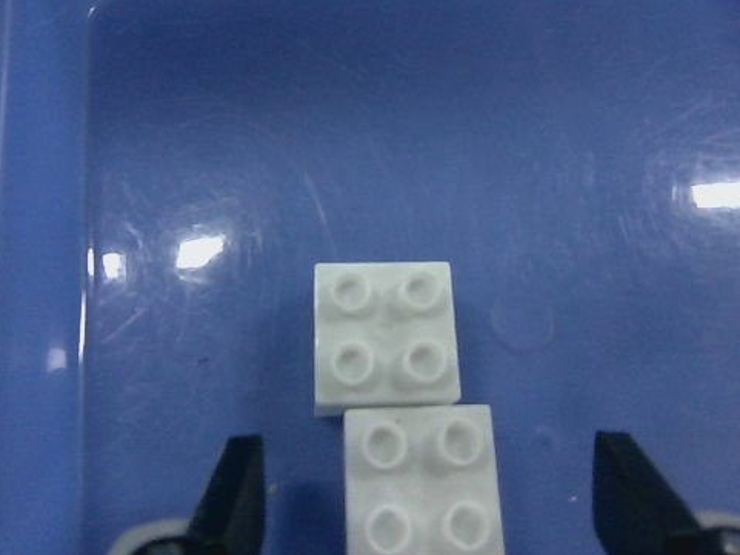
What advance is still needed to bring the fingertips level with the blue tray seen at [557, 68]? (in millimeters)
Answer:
Roughly 69 millimeters ahead of the tips.
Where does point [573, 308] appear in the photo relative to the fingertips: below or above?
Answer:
In the photo, point [573, 308] is above the fingertips.
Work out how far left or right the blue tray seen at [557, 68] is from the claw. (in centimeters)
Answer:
4.4 centimeters right to line up with the blue tray seen at [557, 68].
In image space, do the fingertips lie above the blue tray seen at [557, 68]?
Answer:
No.
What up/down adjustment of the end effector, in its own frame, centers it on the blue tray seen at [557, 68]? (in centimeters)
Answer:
In the tool frame, the vertical correction needed to align with the blue tray seen at [557, 68] is 9.3 centimeters up.
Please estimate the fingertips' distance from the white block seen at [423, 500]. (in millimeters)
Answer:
Looks like 12 millimeters.
